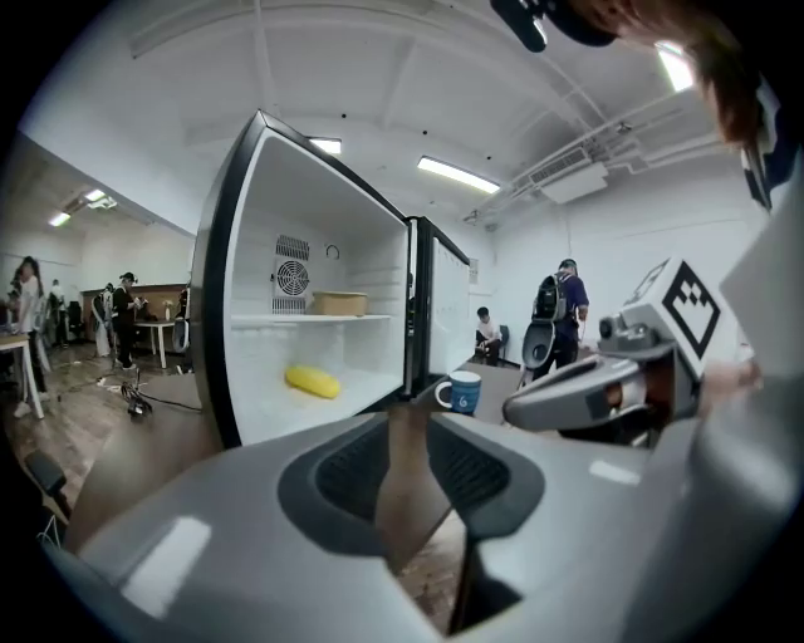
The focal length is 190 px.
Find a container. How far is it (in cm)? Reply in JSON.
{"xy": [337, 303], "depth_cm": 36.3}
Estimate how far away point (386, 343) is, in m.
0.50
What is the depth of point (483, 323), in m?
3.34
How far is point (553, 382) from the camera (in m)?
0.13
